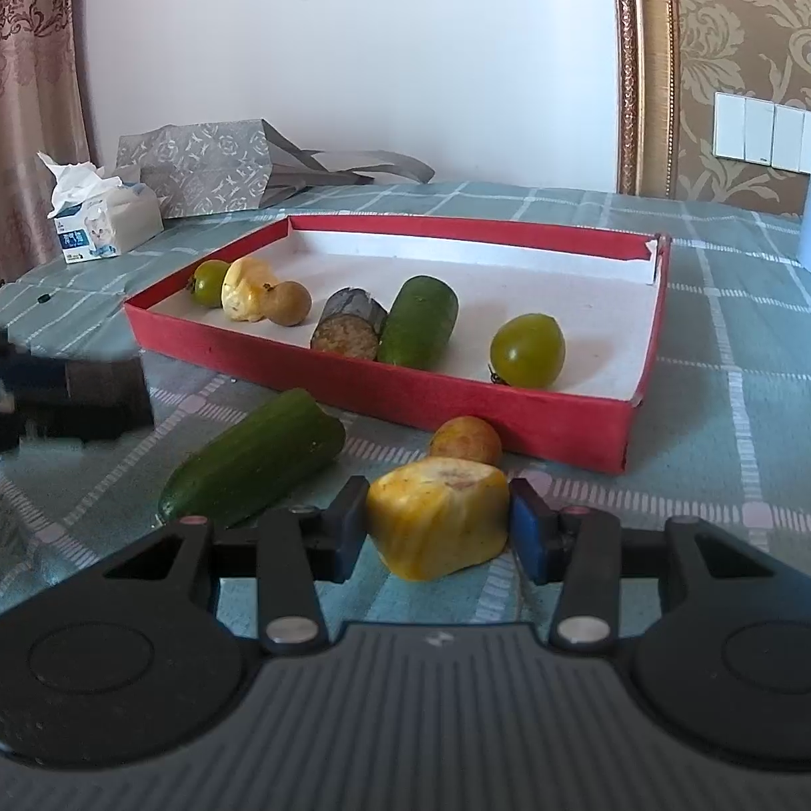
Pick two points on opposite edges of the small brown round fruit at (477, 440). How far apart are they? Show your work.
Real size ≈ 2.5 cm
Edges: (434, 433), (502, 444)
Size in the image = √((502 − 434)² + (444 − 433)²) = 69 px
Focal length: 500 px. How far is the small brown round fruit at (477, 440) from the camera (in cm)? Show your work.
Depth = focal length × real size / size in the image = 500 × 2.5 / 69 = 18.1 cm
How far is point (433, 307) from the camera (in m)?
0.251
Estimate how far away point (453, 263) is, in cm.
36.6
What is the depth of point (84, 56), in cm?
86.3
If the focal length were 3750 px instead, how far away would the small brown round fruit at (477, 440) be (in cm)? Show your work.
Depth = focal length × real size / size in the image = 3750 × 2.5 / 69 = 135.9 cm
